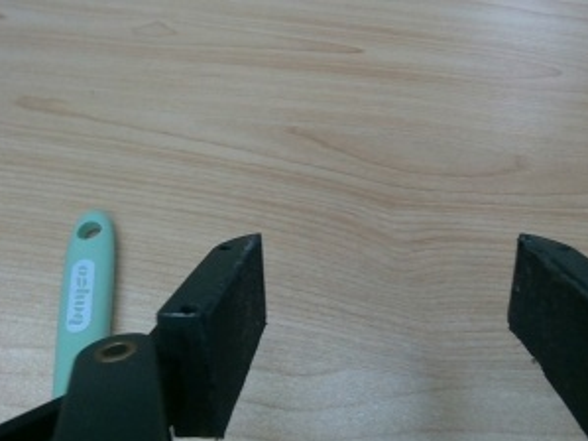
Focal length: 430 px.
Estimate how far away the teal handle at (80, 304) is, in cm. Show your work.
Physical size ≈ 1.5 cm
Endpoints: (59, 302), (110, 307)
Size in pixels = √((110 - 59)² + (307 - 302)²) = 51 px
Distance = focal length · physical size / size in pixels = 430 · 1.5 / 51 = 12.6 cm
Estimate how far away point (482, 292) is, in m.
0.14
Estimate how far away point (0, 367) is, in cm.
12.6
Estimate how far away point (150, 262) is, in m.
0.14
